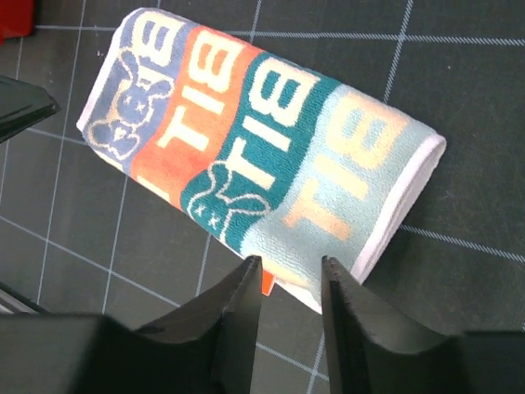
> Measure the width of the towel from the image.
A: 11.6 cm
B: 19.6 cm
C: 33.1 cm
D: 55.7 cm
A: 11.6 cm
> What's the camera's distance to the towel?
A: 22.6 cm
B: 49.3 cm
A: 22.6 cm
